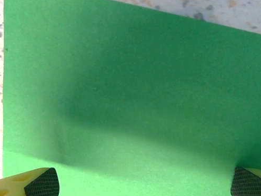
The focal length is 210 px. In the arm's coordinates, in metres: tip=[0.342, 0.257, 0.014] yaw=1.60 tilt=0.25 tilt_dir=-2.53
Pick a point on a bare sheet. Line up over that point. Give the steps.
Bare sheet: at (147, 104)
Where the gripper would land: (147, 171)
Error right in the picture ~ 0.001 m
Error up in the picture ~ 0.033 m
Picture right, in the arm's axes = (cos(yaw), sin(yaw)) = (cos(1.60), sin(1.60)) = (-0.029, 1.000)
Picture up, in the arm's axes = (-sin(yaw), cos(yaw)) = (-1.000, -0.029)
Move = error right * picture right + error up * picture up = 0.001 * (-0.029, 1.000) + 0.033 * (-1.000, -0.029) = (-0.033, 0.000) m
Target = tip + move = (0.342, 0.257) + (-0.033, 0.000) = (0.309, 0.257) m
Distance to move = sqrt((-0.033)**2 + 0.000**2) = 0.033 m
Lined up before moving (within 0.02 m)? 0.033 >= 0.02, so no
